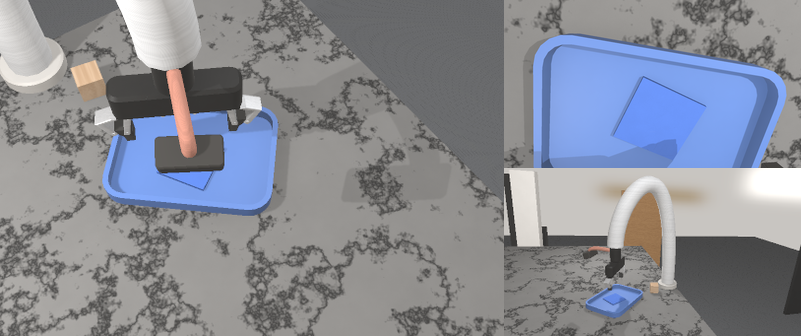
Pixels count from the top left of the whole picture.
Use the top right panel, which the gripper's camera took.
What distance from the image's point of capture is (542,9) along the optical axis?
0.516ft

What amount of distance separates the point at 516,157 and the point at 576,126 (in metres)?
0.07

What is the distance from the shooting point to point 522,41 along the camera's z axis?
0.539ft

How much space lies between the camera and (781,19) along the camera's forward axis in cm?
16.8

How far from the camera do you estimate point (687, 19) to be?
0.540 ft

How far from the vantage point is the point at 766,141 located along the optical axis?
0.18 metres

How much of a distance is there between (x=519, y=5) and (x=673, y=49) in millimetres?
128

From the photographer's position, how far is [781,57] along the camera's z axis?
0.18 m

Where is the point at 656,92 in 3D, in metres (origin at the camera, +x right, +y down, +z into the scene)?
(0.004, 0.008, 0.175)

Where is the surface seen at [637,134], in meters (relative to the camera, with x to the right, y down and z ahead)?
(-0.015, 0.048, 0.188)

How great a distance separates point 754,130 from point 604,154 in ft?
0.50

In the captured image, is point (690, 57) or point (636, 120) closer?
point (690, 57)

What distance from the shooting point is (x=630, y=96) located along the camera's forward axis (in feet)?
0.59

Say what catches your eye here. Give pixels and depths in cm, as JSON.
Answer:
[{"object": "tile", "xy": [659, 119], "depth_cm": 18.4}, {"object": "tray", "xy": [607, 85], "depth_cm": 17.6}]

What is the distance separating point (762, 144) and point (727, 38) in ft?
0.34

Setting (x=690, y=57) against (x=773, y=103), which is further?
(x=773, y=103)

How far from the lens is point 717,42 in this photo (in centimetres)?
17.1

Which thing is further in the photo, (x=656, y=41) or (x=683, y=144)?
(x=683, y=144)
